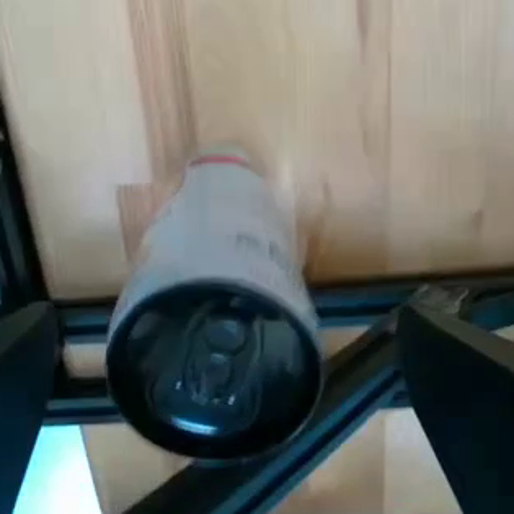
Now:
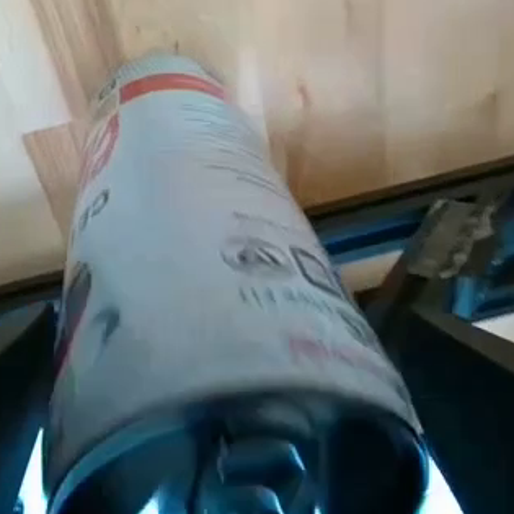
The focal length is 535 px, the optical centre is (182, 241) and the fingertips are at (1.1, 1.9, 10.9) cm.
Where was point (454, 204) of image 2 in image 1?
[436, 289]
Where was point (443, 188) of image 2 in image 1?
[429, 280]
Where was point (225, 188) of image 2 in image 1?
[243, 214]
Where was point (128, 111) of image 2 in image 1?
[194, 170]
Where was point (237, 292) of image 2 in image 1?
[233, 247]
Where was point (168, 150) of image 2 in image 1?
[216, 188]
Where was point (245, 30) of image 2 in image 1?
[286, 138]
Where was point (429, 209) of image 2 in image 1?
[415, 291]
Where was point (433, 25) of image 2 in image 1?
[429, 153]
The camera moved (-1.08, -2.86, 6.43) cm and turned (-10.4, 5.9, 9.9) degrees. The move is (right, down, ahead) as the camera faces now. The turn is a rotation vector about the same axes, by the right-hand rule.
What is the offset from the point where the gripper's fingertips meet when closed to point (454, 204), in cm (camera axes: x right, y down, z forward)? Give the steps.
Match in image 1: (436, 289)
Lens distortion: small
Without the rotation = (436, 289) rotated by (10.4, -5.9, -9.9) degrees = (369, 154)
Disparity in x = 369 − 454 = -85 px
Pixels from centre = 369 − 182 = 187 px
Depth = (focal length × move right − pixels from centre × move ahead) / disparity = (535 × (-1.08) − 187 × 6.43) / (-85) = (-577.8 − 1202.41) / (-85) = -1780.21 / (-85) = 20.9 cm
Right of the camera = (x − centre x) × depth / focal length = (454 − 182) × 20.9 / 535 = 10.6 cm
Down from the camera = (y − centre y) × depth / focal length = (204 − 241) × 20.9 / 535 = -1.4 cm
Offset = (right, down, depth) − fingertips = (10.6, -1.4, 20.9) − (1.1, 1.9, 10.9) = (9.5, -3.3, 10.0) cm
Between the fingers? no
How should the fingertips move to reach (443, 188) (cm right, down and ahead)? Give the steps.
Match in image 1: (429, 280)
Lens distortion: small
Without the rotation = (429, 280) rotated by (10.4, -5.9, -9.9) degrees = (362, 146)
Disparity in x = 362 − 443 = -81 px
Pixels from centre = 362 − 182 = 180 px
Depth = (focal length × move right − pixels from centre × move ahead) / disparity = (535 × (-1.08) − 180 × 6.43) / (-81) = (-577.8 − 1157.4) / (-81) = -1735.2 / (-81) = 21.4 cm
Right of the camera = (x − centre x) × depth / focal length = (443 − 182) × 21.4 / 535 = 10.4 cm
Down from the camera = (y − centre y) × depth / focal length = (188 − 241) × 21.4 / 535 = -2.1 cm
Offset = (right, down, depth) − fingertips = (10.4, -2.1, 21.4) − (1.1, 1.9, 10.9) = (9.3, -4.0, 10.5) cm
Between the fingers? no
